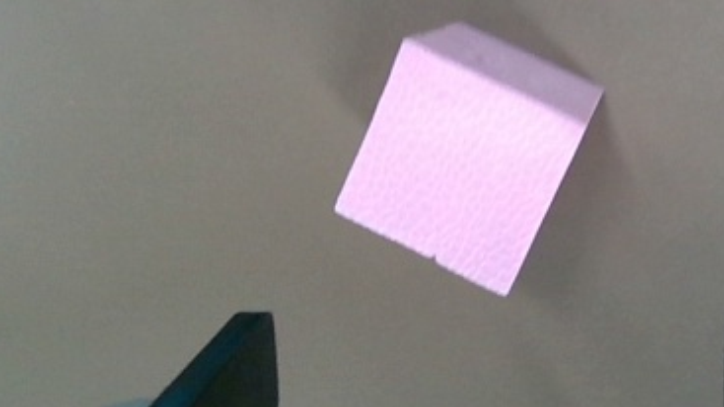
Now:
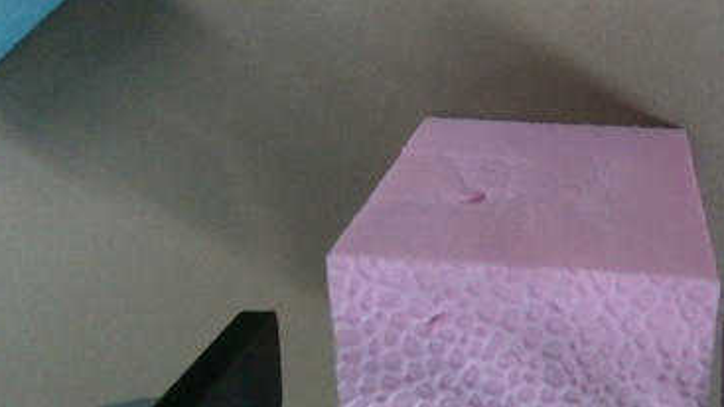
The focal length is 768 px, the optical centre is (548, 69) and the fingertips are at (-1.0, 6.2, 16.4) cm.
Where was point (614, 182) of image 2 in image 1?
[553, 82]
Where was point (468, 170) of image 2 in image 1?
[478, 48]
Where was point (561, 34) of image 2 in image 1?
[553, 13]
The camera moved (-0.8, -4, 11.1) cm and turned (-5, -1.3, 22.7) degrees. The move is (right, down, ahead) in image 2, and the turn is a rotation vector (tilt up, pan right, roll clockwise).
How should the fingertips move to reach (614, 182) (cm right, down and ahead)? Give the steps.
Match in image 1: (553, 82)
Lens distortion: small
With the camera's turn undone = (553, 82) rotated by (5, 1.3, -22.7) degrees = (562, 10)
Shift in y = 10 - 182 = -172 px
Pixels from centre = 10 - 69 = -59 px
Depth = (focal length * move down - pixels from centre * move ahead) / shift = (768 * (-4) - (-59) * 11.1) / (-172) = (-3072 - (-654.9)) / (-172) = -2417.1 / (-172) = 14.1 cm
Right of the camera = (x - centre x) * depth / focal length = (614 - 548) * 14.1 / 768 = 1.2 cm
Down from the camera = (y - centre y) * depth / focal length = (182 - 69) * 14.1 / 768 = 2.1 cm
Offset = (right, down, depth) - fingertips = (1.2, 2.1, 14.1) - (-1.0, 6.2, 16.4) = (2.2, -4.1, -2.3) cm
Would the fingertips close on that exact spot? no
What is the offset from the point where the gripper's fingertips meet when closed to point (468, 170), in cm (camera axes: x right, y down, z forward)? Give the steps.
Match in image 1: (478, 48)
Lens distortion: small
With the camera's turn undone = (478, 48) rotated by (5, 1.3, -22.7) degrees = (479, 8)
Shift in y = 8 - 170 = -162 px
Pixels from centre = 8 - 69 = -61 px
Depth = (focal length * move down - pixels from centre * move ahead) / shift = (768 * (-4) - (-61) * 11.1) / (-162) = (-3072 - (-677.1)) / (-162) = -2394.9 / (-162) = 14.8 cm
Right of the camera = (x - centre x) * depth / focal length = (468 - 548) * 14.8 / 768 = -1.5 cm
Down from the camera = (y - centre y) * depth / focal length = (170 - 69) * 14.8 / 768 = 1.9 cm
Offset = (right, down, depth) - fingertips = (-1.5, 1.9, 14.8) - (-1.0, 6.2, 16.4) = (-0.5, -4.3, -1.6) cm
Would the fingertips close on that exact spot? no
